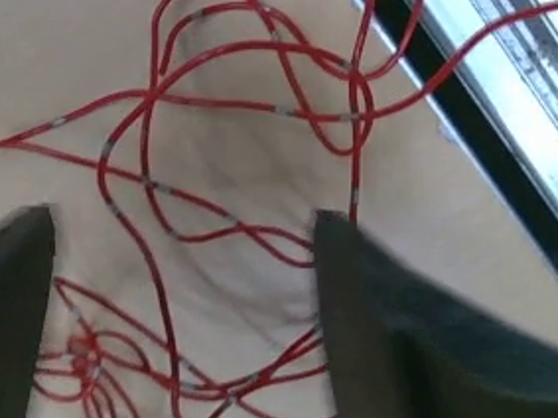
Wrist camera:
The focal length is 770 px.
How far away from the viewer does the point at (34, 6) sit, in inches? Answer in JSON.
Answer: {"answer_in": 6.0}
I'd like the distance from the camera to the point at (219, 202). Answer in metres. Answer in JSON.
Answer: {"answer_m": 0.172}
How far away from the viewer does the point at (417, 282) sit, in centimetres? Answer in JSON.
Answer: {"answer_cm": 10.6}
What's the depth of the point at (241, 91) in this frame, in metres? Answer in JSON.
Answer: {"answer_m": 0.162}
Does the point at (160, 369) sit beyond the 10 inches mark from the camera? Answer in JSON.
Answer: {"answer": false}
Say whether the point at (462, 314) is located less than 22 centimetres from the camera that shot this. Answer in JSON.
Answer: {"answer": true}
